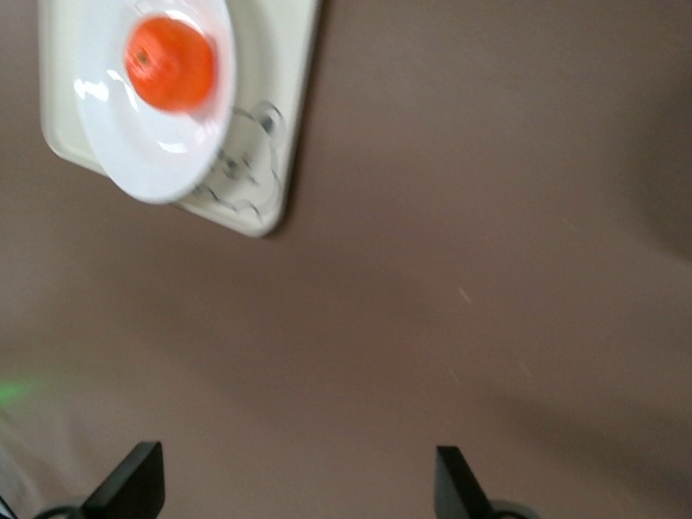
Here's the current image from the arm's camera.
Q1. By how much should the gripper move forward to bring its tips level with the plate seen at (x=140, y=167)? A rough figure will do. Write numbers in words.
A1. Thirteen inches

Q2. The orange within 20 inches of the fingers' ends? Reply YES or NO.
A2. YES

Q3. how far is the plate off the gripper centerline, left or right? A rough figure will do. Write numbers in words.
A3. Seven inches to the left

